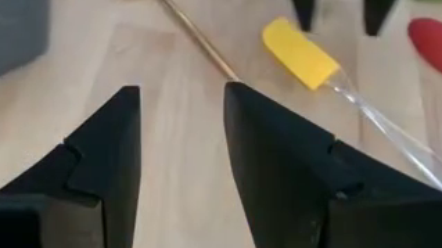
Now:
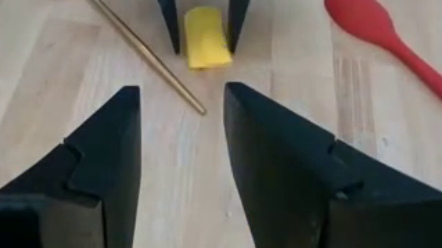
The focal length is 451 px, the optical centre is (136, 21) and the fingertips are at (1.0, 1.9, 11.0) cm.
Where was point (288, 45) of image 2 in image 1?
[374, 76]
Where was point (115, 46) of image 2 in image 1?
[193, 59]
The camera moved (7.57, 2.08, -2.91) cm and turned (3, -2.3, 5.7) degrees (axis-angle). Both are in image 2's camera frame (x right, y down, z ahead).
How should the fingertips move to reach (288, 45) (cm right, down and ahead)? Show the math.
Match in image 1: (374, 76)
Lens distortion: small
With the camera's turn undone = (374, 76) rotated by (-3, 2.3, -5.7) degrees = (405, 76)
Parallax in x = 405 − 288 = 117 px
Pixels from centre = 405 − 136 = 269 px
Depth = (focal length × move right − pixels from centre × move ahead) ÷ parallax = (451 × 7.57 − 269 × (-2.91)) ÷ 117 = (3414.07 − (-782.79)) ÷ 117 = 4196.86 ÷ 117 = 35.9 cm
Right of the camera = (x − centre x) × depth ÷ focal length = (288 − 136) × 35.9 ÷ 451 = 12.1 cm
Down from the camera = (y − centre y) × depth ÷ focal length = (45 − 21) × 35.9 ÷ 451 = 1.9 cm
Offset = (right, down, depth) − fingertips = (12.1, 1.9, 35.9) − (1.0, 1.9, 11.0) = (11.1, 0.0, 24.9) cm
Between the fingers? no
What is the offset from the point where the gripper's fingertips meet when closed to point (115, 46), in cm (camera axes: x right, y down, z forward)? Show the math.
Match in image 1: (193, 59)
Lens distortion: small
With the camera's turn undone = (193, 59) rotated by (-3, 2.3, -5.7) degrees = (217, 76)
Parallax in x = 217 − 115 = 102 px
Pixels from centre = 217 − 136 = 81 px
Depth = (focal length × move right − pixels from centre × move ahead) ÷ parallax = (451 × 7.57 − 81 × (-2.91)) ÷ 102 = (3414.07 − (-235.71)) ÷ 102 = 3649.78 ÷ 102 = 35.8 cm
Right of the camera = (x − centre x) × depth ÷ focal length = (115 − 136) × 35.8 ÷ 451 = -1.7 cm
Down from the camera = (y − centre y) × depth ÷ focal length = (46 − 21) × 35.8 ÷ 451 = 2.0 cm
Offset = (right, down, depth) − fingertips = (-1.7, 2.0, 35.8) − (1.0, 1.9, 11.0) = (-2.7, 0.1, 24.8) cm
Between the fingers? no
